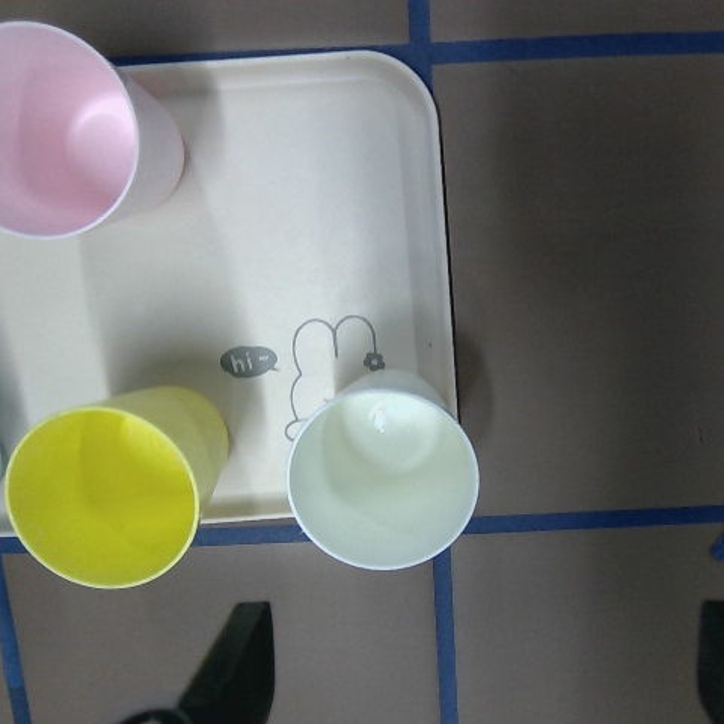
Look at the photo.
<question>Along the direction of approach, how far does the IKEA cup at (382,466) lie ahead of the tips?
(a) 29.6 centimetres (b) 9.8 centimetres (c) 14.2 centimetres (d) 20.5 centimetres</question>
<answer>(d) 20.5 centimetres</answer>
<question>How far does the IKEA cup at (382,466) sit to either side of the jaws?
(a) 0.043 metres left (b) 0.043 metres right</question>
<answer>(a) 0.043 metres left</answer>
